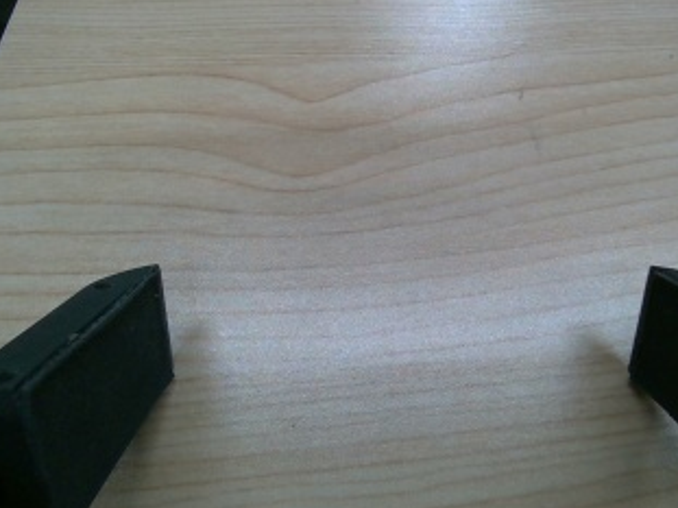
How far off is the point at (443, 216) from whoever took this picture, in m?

0.112 meters.

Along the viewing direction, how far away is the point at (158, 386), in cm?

8.6 centimeters.

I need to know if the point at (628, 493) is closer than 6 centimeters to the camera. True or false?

False.

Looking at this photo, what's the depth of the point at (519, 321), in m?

0.100 meters.

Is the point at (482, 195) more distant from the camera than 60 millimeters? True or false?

True.

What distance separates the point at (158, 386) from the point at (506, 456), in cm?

6.6 centimeters.

